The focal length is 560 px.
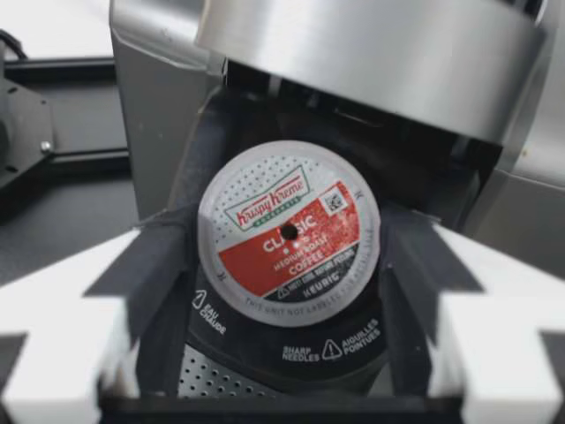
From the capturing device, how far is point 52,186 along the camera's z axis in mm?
532

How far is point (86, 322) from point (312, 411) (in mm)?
28

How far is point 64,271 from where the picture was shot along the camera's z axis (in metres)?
0.08

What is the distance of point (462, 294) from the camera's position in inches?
2.78

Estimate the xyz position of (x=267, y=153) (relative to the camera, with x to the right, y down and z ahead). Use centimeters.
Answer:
(-0.3, -1.4, 12.0)

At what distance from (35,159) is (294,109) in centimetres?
39.2

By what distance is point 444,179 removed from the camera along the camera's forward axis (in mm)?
187

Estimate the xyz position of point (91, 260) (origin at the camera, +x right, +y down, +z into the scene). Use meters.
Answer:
(-0.028, 0.006, 0.084)

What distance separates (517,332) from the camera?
0.06m

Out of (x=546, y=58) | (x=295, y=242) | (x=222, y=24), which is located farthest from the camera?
(x=546, y=58)

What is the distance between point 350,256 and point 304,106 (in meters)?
0.09

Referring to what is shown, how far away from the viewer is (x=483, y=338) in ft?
0.20

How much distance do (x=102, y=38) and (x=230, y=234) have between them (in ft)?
2.11

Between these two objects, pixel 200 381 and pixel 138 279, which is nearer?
pixel 138 279

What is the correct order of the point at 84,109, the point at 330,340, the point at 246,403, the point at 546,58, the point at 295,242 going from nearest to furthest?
the point at 246,403 < the point at 295,242 < the point at 330,340 < the point at 546,58 < the point at 84,109

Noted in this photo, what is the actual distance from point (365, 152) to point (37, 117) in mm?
454

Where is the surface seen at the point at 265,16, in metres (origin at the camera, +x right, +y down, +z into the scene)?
(-0.004, -0.049, 0.136)

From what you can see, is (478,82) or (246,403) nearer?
(246,403)

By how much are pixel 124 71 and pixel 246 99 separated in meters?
0.09

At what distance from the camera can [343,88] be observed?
0.13m

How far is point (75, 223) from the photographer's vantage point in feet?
1.66

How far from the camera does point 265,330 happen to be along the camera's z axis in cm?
17.6

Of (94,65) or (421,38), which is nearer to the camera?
(421,38)
